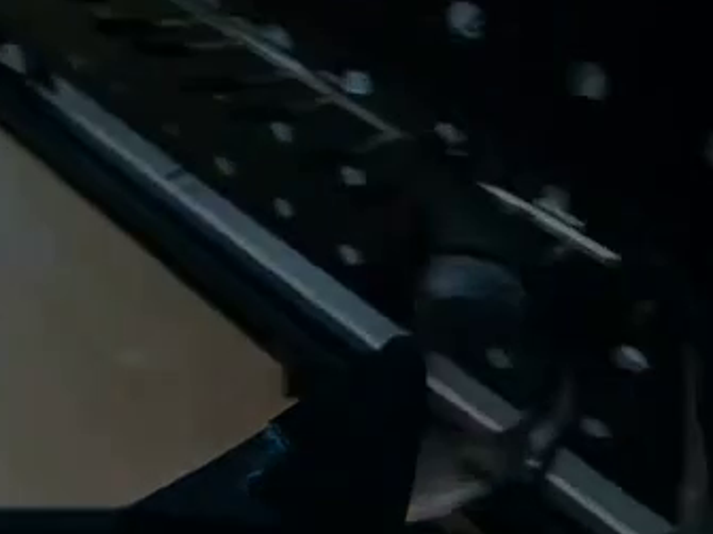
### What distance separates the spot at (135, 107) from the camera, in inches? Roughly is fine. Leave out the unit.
12

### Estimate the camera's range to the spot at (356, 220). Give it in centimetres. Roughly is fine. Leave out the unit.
22

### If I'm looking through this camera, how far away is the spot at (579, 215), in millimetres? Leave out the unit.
152

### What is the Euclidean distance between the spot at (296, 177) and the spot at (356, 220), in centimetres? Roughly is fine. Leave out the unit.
3

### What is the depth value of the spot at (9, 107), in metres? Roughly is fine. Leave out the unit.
0.37

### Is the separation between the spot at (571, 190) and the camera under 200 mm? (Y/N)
Y

